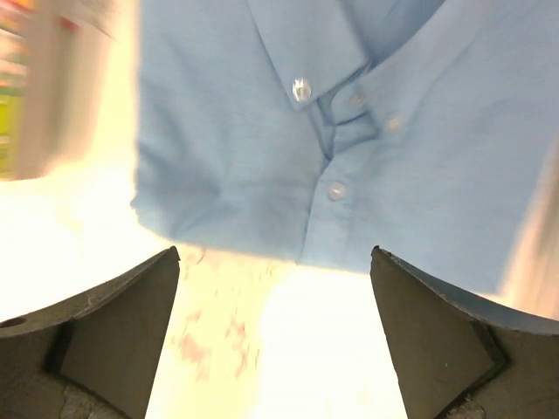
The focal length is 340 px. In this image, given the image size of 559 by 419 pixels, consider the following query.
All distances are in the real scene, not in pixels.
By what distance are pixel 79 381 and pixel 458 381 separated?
86 mm

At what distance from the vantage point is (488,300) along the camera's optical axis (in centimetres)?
8.7

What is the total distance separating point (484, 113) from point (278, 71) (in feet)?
0.516

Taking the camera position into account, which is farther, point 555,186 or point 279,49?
point 555,186

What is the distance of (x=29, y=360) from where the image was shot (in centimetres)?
6.1

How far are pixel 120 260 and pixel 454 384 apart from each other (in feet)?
0.810

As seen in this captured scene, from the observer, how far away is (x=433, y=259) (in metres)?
0.269

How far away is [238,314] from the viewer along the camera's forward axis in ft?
0.898

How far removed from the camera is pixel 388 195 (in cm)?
26.1

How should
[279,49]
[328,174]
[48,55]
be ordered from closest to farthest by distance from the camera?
[48,55]
[279,49]
[328,174]

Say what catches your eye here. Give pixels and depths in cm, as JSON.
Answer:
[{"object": "light blue shirt", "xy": [262, 131], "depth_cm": 24.9}]

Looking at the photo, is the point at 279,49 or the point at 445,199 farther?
the point at 445,199

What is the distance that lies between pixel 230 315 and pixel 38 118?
18.9 cm

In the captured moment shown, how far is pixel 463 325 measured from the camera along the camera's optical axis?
0.248 ft

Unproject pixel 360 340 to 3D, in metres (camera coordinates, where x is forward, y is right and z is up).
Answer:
(0.280, 0.068, -0.107)

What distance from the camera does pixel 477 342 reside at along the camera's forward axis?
71 mm

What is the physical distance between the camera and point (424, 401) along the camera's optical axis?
96 mm

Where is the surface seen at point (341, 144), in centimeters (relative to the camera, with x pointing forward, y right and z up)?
(25.0, 4.7, 4.8)
